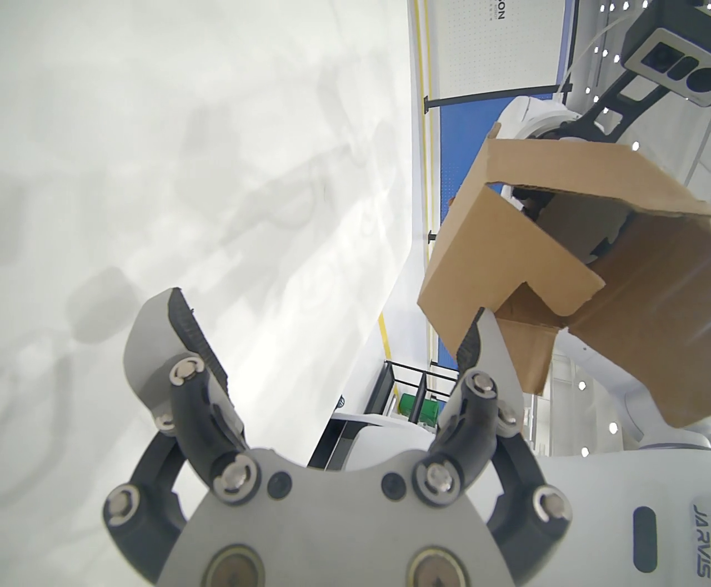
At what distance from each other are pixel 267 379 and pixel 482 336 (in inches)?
8.10

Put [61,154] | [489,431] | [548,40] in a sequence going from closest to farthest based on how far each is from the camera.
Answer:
[489,431], [61,154], [548,40]

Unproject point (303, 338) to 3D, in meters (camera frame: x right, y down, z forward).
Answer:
(-0.041, 0.045, 0.300)

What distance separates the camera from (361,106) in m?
0.32

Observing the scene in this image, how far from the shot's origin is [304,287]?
0.28 meters

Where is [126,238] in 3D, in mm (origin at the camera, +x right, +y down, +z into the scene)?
(-108, -30, 131)

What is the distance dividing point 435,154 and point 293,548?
3215mm

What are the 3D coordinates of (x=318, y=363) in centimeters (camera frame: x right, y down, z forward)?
(-2.8, 8.4, 34.2)

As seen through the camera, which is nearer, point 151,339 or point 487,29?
point 151,339

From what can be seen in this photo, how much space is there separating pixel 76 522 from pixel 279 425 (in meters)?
0.18

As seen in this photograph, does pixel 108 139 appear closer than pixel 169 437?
No

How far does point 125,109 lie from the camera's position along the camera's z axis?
4.69 inches

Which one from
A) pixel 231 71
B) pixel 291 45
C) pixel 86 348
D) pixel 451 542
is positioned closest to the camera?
pixel 451 542

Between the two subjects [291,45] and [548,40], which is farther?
[548,40]

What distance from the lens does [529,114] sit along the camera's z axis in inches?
10.00

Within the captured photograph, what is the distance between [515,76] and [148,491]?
3090 millimetres

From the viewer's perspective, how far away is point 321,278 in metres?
0.32

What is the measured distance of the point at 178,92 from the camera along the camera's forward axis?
139mm

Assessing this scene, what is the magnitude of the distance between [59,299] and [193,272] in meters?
0.07

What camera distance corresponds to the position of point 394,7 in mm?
349

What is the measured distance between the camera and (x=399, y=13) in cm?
36.8

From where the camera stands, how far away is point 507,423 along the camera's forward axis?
0.08 meters

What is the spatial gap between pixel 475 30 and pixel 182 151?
9.777 ft
